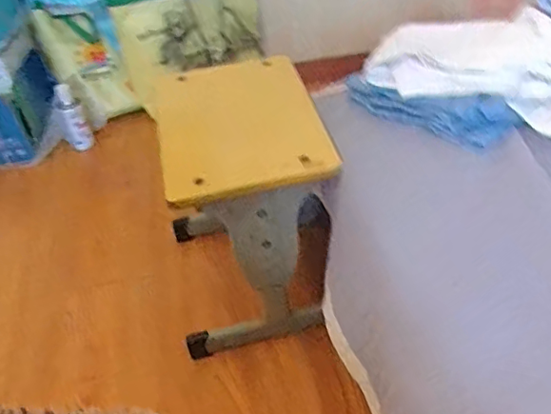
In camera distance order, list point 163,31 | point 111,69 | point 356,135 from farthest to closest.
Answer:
point 111,69 > point 163,31 > point 356,135

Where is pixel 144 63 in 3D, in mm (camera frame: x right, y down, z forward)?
(-344, -376, 1434)

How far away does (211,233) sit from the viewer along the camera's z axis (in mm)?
1208

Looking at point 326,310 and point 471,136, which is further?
point 326,310

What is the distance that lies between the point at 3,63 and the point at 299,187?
974 mm

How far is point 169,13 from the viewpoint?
1343 mm

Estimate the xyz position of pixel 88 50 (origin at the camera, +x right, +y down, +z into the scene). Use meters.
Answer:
(-0.511, -0.427, 1.500)

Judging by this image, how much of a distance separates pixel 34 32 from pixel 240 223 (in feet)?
3.079

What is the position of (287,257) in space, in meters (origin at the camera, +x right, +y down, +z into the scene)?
(0.019, 0.078, 0.843)

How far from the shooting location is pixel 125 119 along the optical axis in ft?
4.813

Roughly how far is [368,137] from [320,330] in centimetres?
38.7

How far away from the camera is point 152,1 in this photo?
4.409 ft

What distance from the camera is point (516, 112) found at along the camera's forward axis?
2.254ft

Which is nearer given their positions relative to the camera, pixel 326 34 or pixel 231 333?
pixel 231 333

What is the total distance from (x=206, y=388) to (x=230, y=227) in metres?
0.351

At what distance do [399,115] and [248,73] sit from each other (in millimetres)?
313

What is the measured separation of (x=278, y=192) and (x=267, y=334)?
0.317m

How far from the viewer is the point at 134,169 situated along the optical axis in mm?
1443

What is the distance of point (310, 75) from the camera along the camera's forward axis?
1639 millimetres

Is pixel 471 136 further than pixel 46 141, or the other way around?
pixel 46 141

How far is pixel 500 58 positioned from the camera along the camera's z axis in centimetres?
77.6

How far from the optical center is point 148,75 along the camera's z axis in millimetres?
1472

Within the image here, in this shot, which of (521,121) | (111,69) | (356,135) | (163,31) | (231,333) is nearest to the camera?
(521,121)
